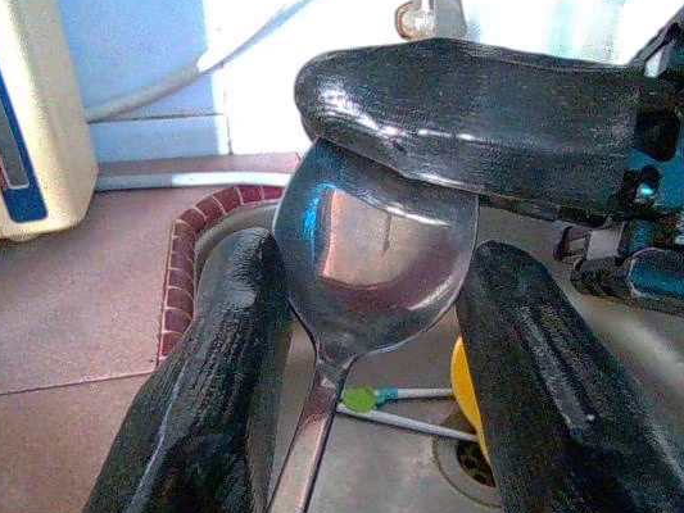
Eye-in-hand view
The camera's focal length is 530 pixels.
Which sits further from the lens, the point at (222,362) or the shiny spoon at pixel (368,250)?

The shiny spoon at pixel (368,250)

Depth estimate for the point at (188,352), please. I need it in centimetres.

6.7 cm

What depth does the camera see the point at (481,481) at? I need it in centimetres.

35.4 cm

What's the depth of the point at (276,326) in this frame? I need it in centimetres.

9.1 cm

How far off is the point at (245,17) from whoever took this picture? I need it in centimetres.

40.4 cm

